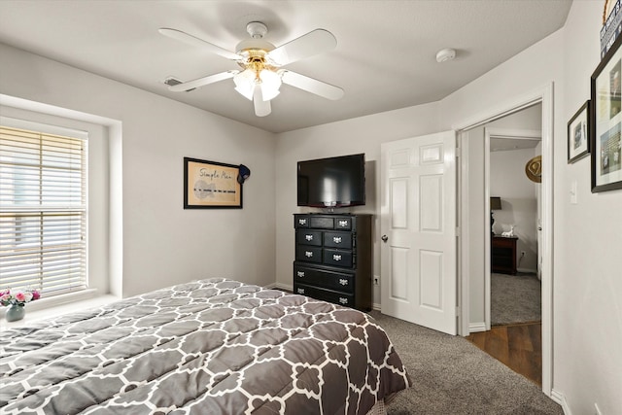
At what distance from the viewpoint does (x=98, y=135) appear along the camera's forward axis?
9.22ft

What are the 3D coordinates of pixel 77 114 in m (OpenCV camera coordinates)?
(-2.03, -0.81, 2.53)

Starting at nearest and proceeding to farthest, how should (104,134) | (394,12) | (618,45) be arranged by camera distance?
(618,45) < (394,12) < (104,134)

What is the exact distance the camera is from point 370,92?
9.89ft

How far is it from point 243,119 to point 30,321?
2916 millimetres

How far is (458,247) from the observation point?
2963 millimetres

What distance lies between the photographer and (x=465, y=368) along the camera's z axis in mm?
2324

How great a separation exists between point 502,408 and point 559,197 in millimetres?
1418

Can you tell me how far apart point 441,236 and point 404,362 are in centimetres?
128

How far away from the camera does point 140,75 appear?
8.46 feet

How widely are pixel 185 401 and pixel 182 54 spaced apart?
230cm

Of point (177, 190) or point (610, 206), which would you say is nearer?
point (610, 206)

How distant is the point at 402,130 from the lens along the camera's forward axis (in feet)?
11.5

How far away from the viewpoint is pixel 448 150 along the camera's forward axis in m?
2.95

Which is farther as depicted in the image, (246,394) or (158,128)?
(158,128)

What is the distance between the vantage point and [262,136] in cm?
439

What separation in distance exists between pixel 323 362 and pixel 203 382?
0.50 meters

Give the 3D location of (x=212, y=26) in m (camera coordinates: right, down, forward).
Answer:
(-0.64, -1.17, 1.88)

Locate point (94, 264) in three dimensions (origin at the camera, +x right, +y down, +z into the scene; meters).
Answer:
(-2.08, 0.55, 2.80)

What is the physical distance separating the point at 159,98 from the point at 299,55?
6.89 feet

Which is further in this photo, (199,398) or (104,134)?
(104,134)

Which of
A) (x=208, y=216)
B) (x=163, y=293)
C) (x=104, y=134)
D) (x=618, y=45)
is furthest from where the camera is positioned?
(x=208, y=216)

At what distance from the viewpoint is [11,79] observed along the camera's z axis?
2.12 metres
